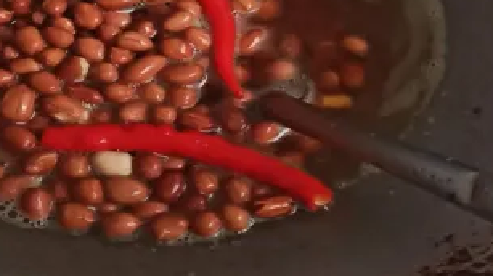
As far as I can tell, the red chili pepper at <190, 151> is 63 cm from the camera.
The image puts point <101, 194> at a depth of 63 cm.
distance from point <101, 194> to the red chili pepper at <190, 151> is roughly 4 cm
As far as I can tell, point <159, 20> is 68 cm from the camera.
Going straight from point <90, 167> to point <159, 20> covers 7 cm.
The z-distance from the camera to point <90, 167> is 64 cm.
